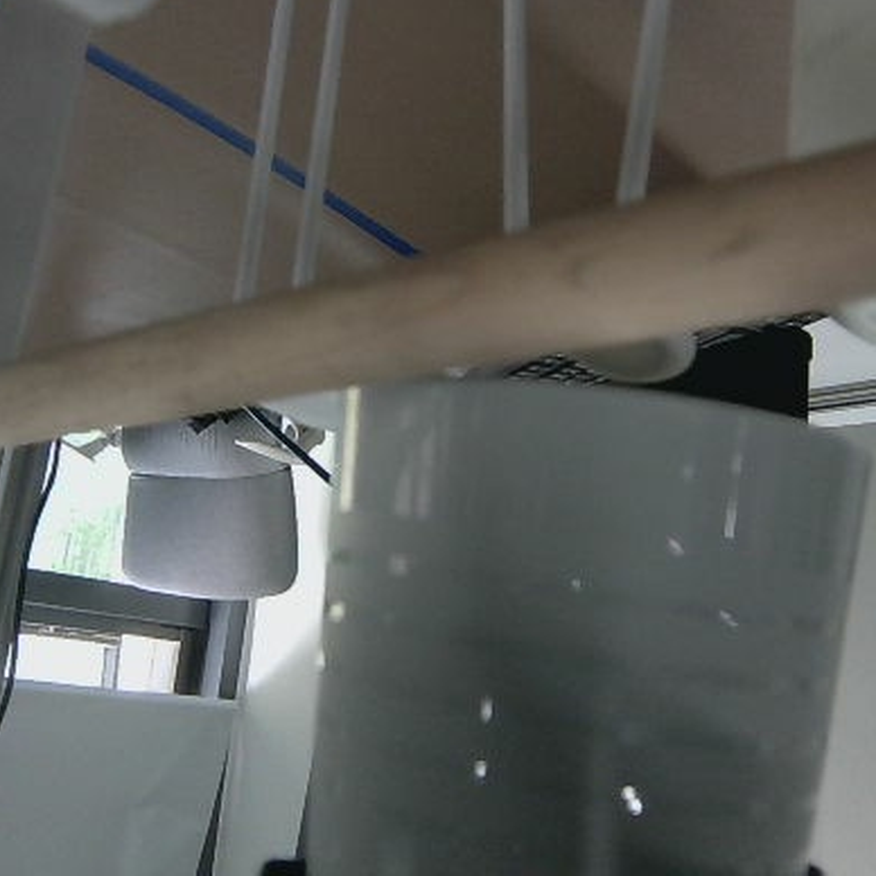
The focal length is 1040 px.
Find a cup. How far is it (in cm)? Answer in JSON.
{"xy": [588, 594], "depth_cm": 10.5}
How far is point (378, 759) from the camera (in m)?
0.113
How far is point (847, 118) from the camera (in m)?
0.122
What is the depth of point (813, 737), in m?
0.116
